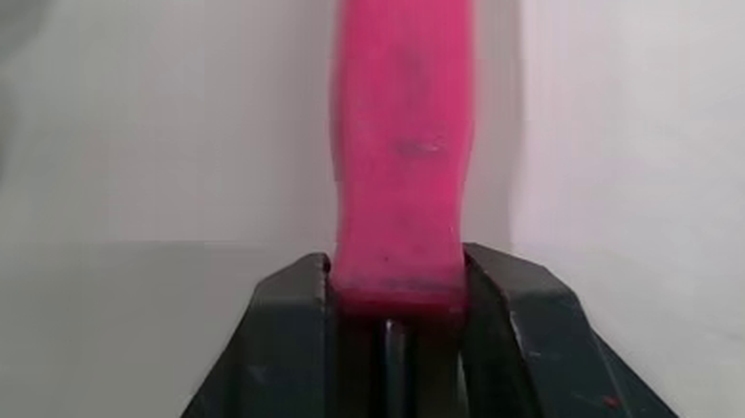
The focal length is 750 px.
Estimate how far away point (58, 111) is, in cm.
11.5
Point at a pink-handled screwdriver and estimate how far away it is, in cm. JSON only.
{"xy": [404, 62], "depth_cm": 9.5}
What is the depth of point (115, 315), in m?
0.098
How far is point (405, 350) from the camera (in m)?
0.085
